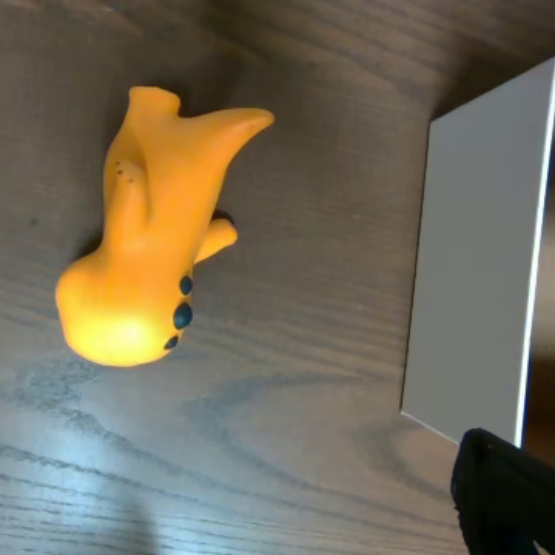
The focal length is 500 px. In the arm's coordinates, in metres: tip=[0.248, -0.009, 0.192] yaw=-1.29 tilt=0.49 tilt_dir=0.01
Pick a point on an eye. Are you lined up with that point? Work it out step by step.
Eye: pixel (184, 310)
Where the gripper would land: (164, 351)
Error right in the picture: about 0.009 m
Error up in the picture: about 0.020 m
Picture right, in the arm's axes = (cos(yaw), sin(yaw)) = (cos(-1.29), sin(-1.29)) = (0.277, -0.961)
Picture up, in the arm's axes = (-sin(yaw), cos(yaw)) = (0.961, 0.277)
Move = error right * picture right + error up * picture up = 0.009 * (0.277, -0.961) + 0.020 * (0.961, 0.277) = (0.022, -0.003) m
Goal = tip + move = (0.248, -0.009) + (0.022, -0.003) = (0.270, -0.012) m
Length of the move = sqrt(0.022^2 + (-0.003)^2) = 0.022 m
Lined up (within 0.02 m)? 0.022 >= 0.02, so no
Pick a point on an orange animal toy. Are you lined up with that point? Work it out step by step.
Orange animal toy: pixel (125, 285)
Where the gripper would land: (164, 351)
Error right in the picture: about -0.019 m
Error up in the picture: about 0.032 m
Picture right, in the arm's axes = (cos(yaw), sin(yaw)) = (cos(-1.29), sin(-1.29)) = (0.277, -0.961)
Picture up, in the arm's axes = (-sin(yaw), cos(yaw)) = (0.961, 0.277)
Move = error right * picture right + error up * picture up = -0.019 * (0.277, -0.961) + 0.032 * (0.961, 0.277) = (0.025, 0.027) m
Goal = tip + move = (0.248, -0.009) + (0.025, 0.027) = (0.273, 0.018) m
Length of the move = sqrt(0.025^2 + 0.027^2) = 0.037 m
Lined up (within 0.02 m)? 0.037 >= 0.02, so no
